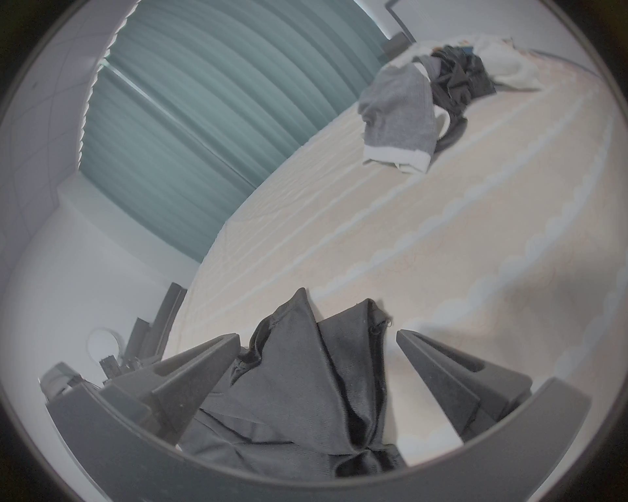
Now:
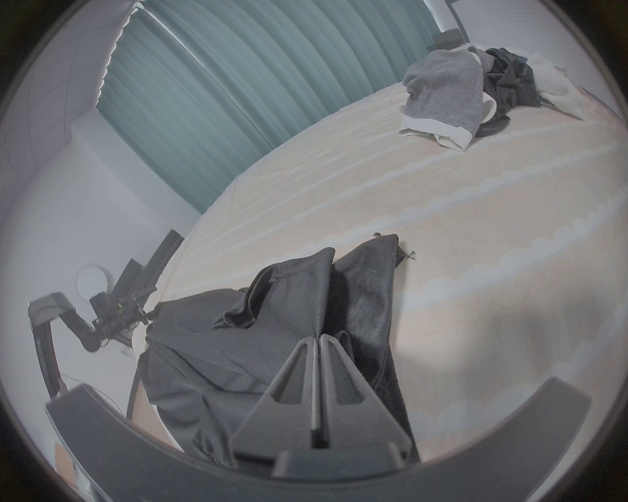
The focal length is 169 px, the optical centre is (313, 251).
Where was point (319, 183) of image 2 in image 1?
[299, 230]
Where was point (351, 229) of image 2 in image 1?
[333, 279]
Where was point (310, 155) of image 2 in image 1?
[288, 197]
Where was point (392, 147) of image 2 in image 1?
[359, 182]
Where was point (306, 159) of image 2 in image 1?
[285, 202]
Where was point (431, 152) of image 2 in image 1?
[395, 182]
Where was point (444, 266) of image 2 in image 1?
[416, 307]
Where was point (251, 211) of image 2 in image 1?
[245, 262]
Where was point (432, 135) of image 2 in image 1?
[393, 164]
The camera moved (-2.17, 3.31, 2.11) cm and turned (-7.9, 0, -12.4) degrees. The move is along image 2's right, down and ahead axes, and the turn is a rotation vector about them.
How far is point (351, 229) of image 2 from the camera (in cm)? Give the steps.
In image 1: (333, 279)
Lens distortion: small
Corrected for the turn = (333, 279) rotated by (7.9, 0, 12.4) degrees = (329, 259)
Parallax in y = 259 − 229 = 30 px
Pixels from centre = 259 − 251 = 8 px
Depth = (focal length × move down − pixels from centre × move ahead) ÷ parallax = (169 × 3.31 − 8 × 2.11) ÷ 30 = (559.39 − 16.88) ÷ 30 = 542.51 ÷ 30 = 18.1 cm
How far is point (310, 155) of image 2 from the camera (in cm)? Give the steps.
In image 1: (288, 197)
Lens distortion: too large to triangulate
Estimated depth ≈ 44.1 cm
